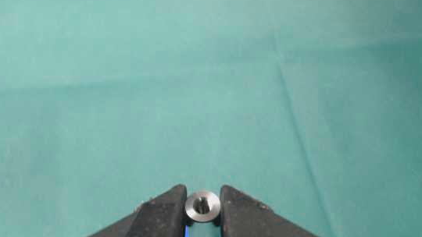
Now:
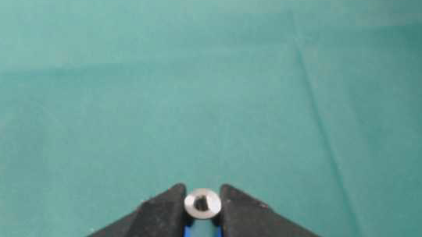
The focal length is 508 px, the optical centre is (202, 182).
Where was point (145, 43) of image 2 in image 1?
[144, 62]
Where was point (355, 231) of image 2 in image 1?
[326, 225]
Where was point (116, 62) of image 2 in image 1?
[119, 79]
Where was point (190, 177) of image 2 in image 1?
[185, 180]
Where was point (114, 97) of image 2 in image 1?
[117, 110]
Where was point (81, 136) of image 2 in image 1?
[89, 144]
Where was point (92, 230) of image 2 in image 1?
[100, 226]
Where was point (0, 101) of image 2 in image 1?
[17, 114]
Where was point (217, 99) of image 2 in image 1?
[208, 111]
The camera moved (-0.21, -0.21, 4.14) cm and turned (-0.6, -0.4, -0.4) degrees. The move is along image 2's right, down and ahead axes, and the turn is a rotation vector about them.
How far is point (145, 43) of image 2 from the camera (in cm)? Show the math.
Same point in image 1: (144, 62)
Lens distortion: small
With the camera's turn undone = (144, 62) rotated by (0.6, 0.4, 0.4) degrees = (148, 56)
Shift in y = 56 − 43 = 13 px
Pixels from centre = 56 − 182 = -126 px
Depth = (focal length × move down − pixels from centre × move ahead) / shift = (508 × (-0.21) − (-126) × 4.14) / 13 = (-106.68 − (-521.64)) / 13 = 414.96 / 13 = 31.9 cm
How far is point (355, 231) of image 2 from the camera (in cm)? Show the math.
Same point in image 1: (326, 225)
Lens distortion: small
With the camera's turn undone = (326, 225) rotated by (0.6, 0.4, 0.4) degrees = (329, 221)
Shift in x = 329 − 355 = -26 px
Pixels from centre = 329 − 202 = 127 px
Depth = (focal length × move right − pixels from centre × move ahead) / shift = (508 × (-0.21) − 127 × 4.14) / (-26) = (-106.68 − 525.78) / (-26) = -632.46 / (-26) = 24.3 cm
